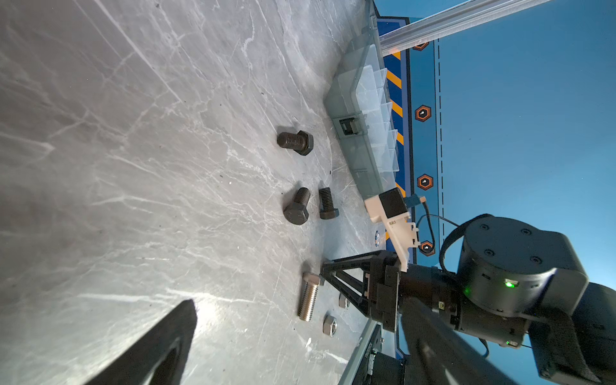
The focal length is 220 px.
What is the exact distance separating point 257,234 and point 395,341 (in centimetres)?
78.1

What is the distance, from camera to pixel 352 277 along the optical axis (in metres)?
0.313

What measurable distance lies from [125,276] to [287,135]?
169 mm

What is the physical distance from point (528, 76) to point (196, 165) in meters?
0.799

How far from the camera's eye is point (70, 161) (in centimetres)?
10.2

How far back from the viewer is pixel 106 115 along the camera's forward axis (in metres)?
0.114

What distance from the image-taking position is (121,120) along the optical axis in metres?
0.119

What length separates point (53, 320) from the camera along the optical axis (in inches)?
3.82

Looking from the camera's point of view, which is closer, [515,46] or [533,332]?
[533,332]

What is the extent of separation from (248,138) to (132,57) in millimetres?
92

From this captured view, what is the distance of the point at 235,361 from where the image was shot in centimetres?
18.2

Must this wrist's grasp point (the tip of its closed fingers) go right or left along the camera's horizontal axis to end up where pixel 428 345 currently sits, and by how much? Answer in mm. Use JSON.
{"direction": "right", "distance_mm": 51}

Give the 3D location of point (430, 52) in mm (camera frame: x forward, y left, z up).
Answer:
(638, -386, 377)

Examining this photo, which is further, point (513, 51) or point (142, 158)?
point (513, 51)

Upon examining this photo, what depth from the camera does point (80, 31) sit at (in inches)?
4.16

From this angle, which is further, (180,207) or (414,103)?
(414,103)

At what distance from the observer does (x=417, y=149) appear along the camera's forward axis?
26.62 inches

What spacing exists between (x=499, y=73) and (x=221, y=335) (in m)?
0.813

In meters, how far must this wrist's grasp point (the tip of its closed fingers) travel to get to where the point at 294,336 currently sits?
0.193

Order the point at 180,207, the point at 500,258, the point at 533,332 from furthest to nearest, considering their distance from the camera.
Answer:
1. the point at 533,332
2. the point at 500,258
3. the point at 180,207

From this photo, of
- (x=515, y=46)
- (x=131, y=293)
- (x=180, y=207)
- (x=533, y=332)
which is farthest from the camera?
(x=515, y=46)

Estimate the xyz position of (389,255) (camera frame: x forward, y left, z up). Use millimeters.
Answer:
(275, -115, -80)

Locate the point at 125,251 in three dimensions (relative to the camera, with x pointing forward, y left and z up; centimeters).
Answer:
(12.0, 9.7, -3.3)

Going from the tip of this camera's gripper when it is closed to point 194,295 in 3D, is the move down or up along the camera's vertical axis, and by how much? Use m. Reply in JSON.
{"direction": "down", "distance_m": 0.020}

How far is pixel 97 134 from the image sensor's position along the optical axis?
11.0 cm

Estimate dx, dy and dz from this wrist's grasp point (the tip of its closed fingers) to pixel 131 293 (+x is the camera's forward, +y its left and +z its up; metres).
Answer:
(0.028, 0.094, -0.004)

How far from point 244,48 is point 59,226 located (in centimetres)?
17.6
